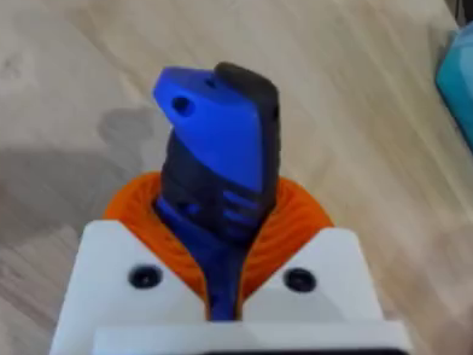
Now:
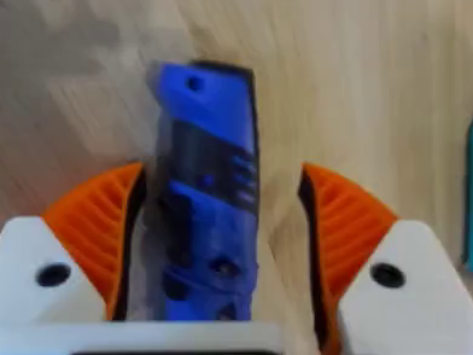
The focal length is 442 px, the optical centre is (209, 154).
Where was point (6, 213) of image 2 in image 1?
[21, 229]
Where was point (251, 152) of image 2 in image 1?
moved
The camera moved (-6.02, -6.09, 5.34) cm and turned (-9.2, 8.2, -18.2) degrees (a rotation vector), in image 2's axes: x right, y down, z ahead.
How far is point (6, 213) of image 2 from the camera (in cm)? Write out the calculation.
Match in image 1: (21, 229)
Lens distortion: small
Without the rotation = (21, 229) rotated by (9.2, -8.2, 18.2) degrees = (-61, 84)
Disparity in y = 84 - 213 = -129 px
Pixels from centre = 84 - 154 = -70 px
Depth = (focal length * move down - pixels from centre * move ahead) / disparity = (442 * (-6.09) - (-70) * 5.34) / (-129) = (-2691.78 - (-373.8)) / (-129) = -2317.98 / (-129) = 18.0 cm
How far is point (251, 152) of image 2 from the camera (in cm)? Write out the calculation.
Match in image 1: it moved, so can't triangulate
Depth by eye ~ 19.9 cm
